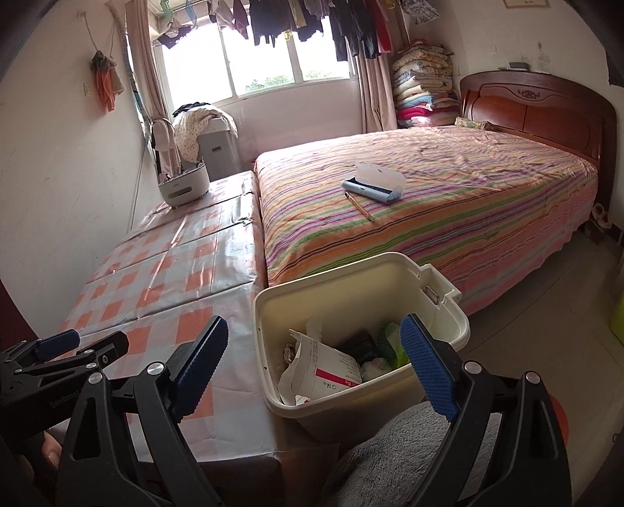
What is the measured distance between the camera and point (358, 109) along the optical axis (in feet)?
8.233

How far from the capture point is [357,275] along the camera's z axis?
0.320 meters

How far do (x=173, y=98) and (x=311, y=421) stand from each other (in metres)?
3.070

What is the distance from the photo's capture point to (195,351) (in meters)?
0.081

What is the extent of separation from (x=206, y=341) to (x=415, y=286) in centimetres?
27.4

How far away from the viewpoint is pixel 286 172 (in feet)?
2.863

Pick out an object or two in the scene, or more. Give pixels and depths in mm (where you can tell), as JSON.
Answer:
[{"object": "bed", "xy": [449, 203], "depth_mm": 440}, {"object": "trash bin", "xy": [351, 281], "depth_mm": 322}, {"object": "pencil", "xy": [359, 207], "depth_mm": 464}, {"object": "blue-and-white case", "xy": [374, 183], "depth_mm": 505}, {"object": "red-pink band", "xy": [331, 376]}, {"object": "grey fleece sleeve", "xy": [390, 449]}]

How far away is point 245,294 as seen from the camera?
320mm

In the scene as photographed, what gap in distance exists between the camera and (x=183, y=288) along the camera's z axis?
0.363 m

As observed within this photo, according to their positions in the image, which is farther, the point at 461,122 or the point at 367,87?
the point at 367,87

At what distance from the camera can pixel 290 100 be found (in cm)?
232.1

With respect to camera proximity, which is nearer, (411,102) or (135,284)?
(135,284)

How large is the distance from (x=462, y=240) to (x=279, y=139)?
2543 millimetres

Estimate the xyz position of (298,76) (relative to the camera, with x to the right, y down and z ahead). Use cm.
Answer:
(-16.7, -209.8, 222.9)

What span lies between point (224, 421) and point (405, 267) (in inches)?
11.18

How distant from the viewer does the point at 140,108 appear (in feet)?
3.816

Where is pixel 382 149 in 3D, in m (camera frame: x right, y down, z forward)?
(0.303, -0.463, 0.943)

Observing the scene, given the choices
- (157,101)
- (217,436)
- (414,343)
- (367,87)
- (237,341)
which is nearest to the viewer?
(414,343)
